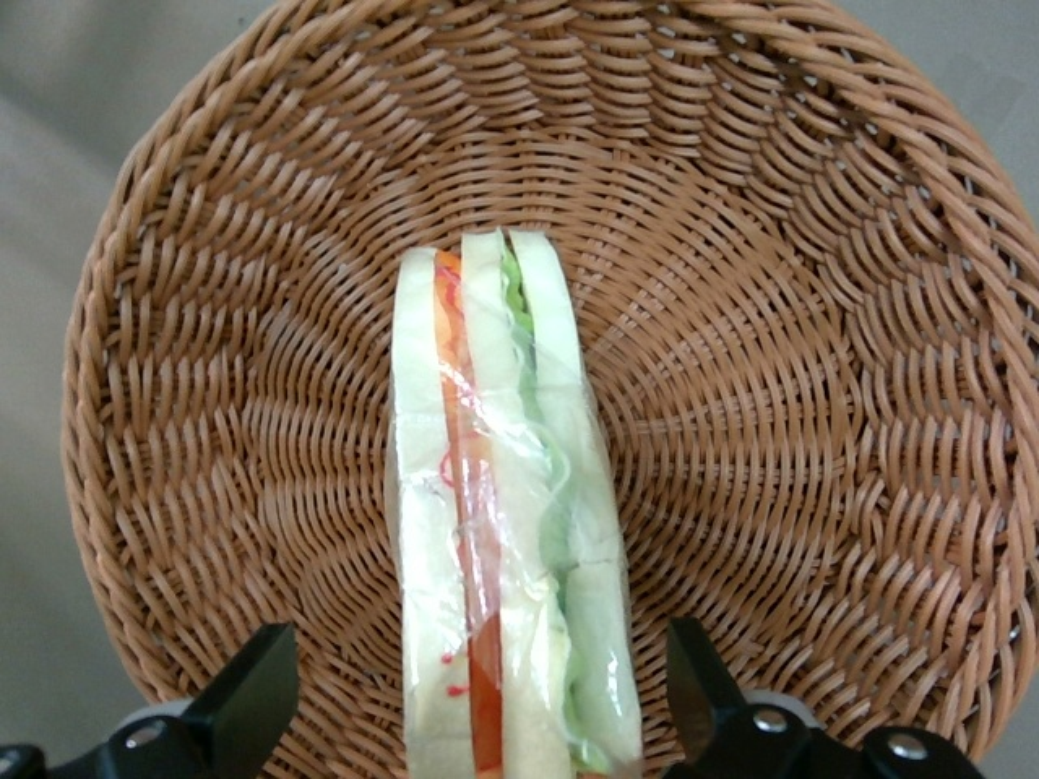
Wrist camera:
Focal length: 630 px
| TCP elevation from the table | 79 mm. |
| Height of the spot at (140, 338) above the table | 47 mm. |
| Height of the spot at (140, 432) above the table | 43 mm. |
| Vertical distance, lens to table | 231 mm. |
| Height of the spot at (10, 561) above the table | 0 mm. |
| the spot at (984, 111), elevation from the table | 0 mm. |
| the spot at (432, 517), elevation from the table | 100 mm. |
